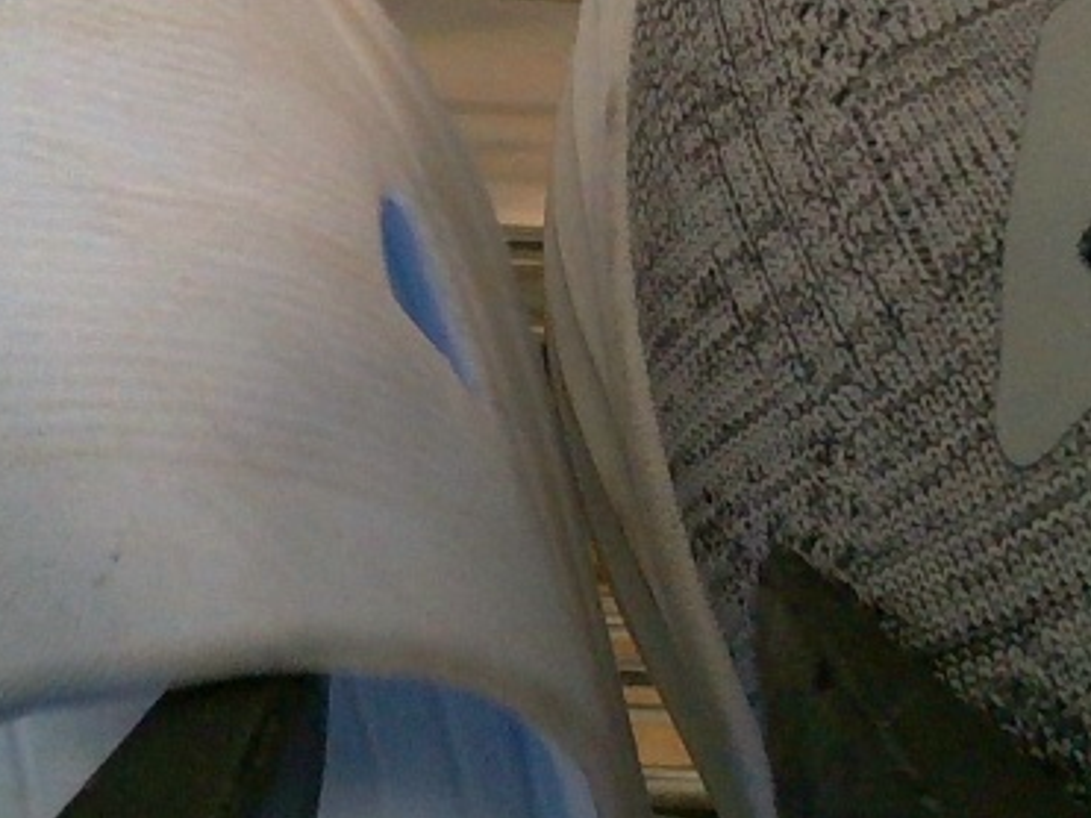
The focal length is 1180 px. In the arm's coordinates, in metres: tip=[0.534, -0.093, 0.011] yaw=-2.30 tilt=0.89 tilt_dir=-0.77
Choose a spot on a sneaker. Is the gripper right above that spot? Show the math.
Sneaker: at (968, 257)
Going straight down, the gripper lands at: (535, 588)
Offset right in the image ≈ 0.031 m
Offset up in the image ≈ 0.022 m
Image right, in the arm's axes = (cos(yaw), sin(yaw)) = (cos(-2.30), sin(-2.30)) = (-0.666, -0.746)
Image up, in the arm's axes = (-sin(yaw), cos(yaw)) = (0.746, -0.666)
Move = offset right × image right + offset up × image up = 0.031 × (-0.666, -0.746) + 0.022 × (0.746, -0.666) = (-0.004, -0.038) m
Target = tip + move = (0.534, -0.093) + (-0.004, -0.038) = (0.530, -0.131) m
Distance to move = √((-0.004)² + (-0.038)²) = 0.038 m
Lined up (within 0.02 m)? 0.038 ≥ 0.02, so no
